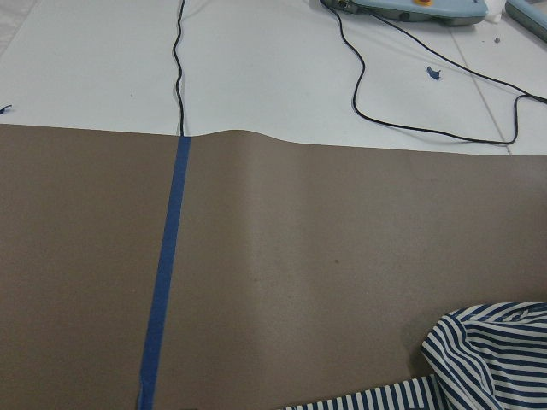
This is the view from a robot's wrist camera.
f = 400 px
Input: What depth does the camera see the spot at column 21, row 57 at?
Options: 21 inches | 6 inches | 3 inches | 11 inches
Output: 21 inches
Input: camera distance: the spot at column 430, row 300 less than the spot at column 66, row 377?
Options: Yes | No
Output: No
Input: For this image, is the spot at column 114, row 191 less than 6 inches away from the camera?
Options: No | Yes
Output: No
